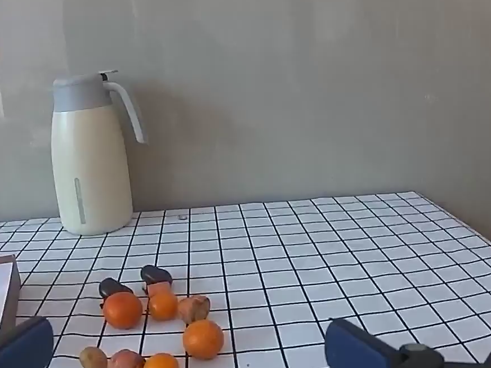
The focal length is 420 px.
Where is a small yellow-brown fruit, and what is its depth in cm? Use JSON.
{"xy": [93, 359], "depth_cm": 37.0}
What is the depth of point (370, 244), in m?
0.589
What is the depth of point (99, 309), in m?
0.488
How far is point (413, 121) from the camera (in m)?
0.754
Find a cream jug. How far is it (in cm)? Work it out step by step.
Location: (89, 161)
Opposite edges: (96, 73), (102, 234)
Apparent size = √((102 - 96)² + (234 - 73)²) = 161 px
True size ≈ 26.8 cm
Depth = focal length × true size / apparent size = 420 × 26.8 / 161 = 69.9 cm
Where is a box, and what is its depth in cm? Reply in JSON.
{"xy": [7, 308], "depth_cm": 43.2}
